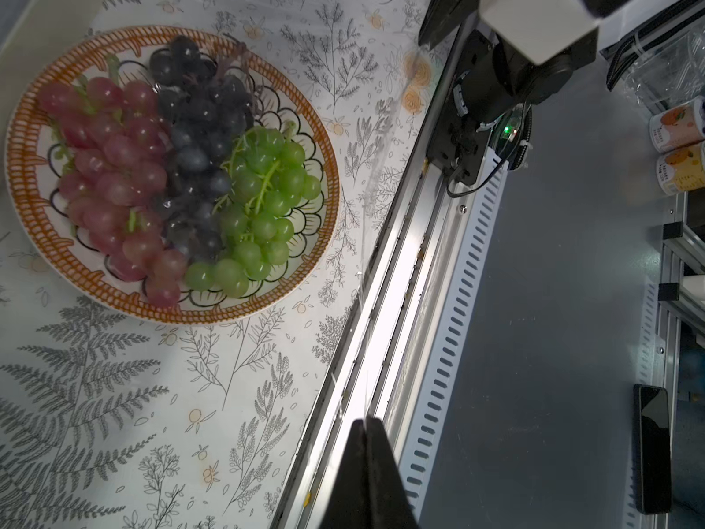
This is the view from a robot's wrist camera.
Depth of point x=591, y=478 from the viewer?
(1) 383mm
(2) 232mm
1
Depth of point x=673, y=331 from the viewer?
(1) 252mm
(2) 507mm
2
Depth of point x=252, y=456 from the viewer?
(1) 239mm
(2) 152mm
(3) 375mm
1
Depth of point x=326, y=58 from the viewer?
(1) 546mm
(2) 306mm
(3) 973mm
2
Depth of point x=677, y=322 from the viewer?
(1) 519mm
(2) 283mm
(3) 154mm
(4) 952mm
1
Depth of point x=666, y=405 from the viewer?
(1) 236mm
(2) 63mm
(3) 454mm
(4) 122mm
3
